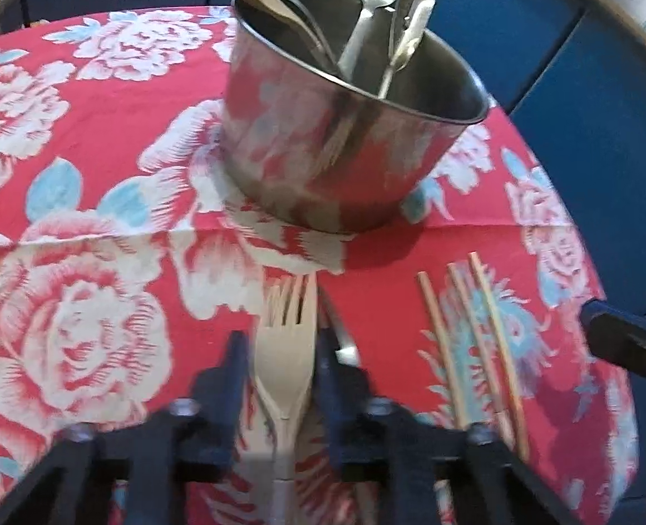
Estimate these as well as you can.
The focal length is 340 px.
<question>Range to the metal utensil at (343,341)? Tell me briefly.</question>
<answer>About 11.5 centimeters.</answer>
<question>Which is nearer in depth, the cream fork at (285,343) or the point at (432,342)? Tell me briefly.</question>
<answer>The cream fork at (285,343), I think.</answer>
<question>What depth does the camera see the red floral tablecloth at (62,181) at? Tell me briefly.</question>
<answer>12.9 centimeters from the camera.</answer>
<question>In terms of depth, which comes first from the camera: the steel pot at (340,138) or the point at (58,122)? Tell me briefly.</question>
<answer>The steel pot at (340,138).</answer>
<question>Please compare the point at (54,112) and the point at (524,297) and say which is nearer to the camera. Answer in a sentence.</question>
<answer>The nearer one is the point at (54,112).</answer>
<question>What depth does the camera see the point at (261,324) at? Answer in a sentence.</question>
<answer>It's roughly 12.5 centimeters from the lens.</answer>
